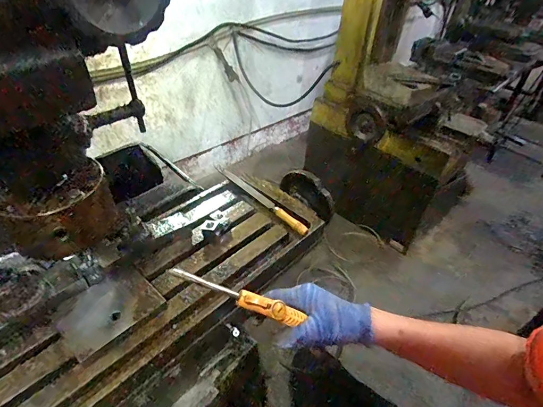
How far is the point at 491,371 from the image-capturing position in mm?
380

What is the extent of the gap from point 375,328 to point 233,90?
1.83 m

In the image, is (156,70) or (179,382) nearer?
(179,382)

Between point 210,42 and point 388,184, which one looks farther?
point 210,42

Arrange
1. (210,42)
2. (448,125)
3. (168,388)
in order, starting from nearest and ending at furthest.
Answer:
1. (168,388)
2. (448,125)
3. (210,42)

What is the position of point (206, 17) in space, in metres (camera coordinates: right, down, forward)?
(-0.333, -0.953, 1.735)

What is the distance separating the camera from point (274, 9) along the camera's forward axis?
2002 mm

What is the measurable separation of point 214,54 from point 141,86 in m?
0.43

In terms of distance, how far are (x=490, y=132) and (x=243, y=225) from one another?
1.37m

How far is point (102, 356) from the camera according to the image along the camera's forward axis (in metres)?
0.45

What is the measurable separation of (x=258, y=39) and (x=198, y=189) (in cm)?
166.6

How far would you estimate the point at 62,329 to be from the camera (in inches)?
18.29

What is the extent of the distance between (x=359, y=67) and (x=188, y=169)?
112.5 cm

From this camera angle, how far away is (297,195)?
2.634 feet

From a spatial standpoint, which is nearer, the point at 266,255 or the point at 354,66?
the point at 266,255

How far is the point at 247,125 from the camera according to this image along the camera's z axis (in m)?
2.25

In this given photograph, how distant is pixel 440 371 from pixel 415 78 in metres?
1.05

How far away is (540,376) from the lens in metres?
0.36

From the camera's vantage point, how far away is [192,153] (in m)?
2.04

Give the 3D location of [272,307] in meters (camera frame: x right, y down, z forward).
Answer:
(0.001, 0.108, 0.354)

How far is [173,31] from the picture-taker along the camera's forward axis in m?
1.62

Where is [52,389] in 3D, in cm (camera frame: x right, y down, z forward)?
(-27.5, 23.3, 42.3)

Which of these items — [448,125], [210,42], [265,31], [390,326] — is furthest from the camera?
[265,31]
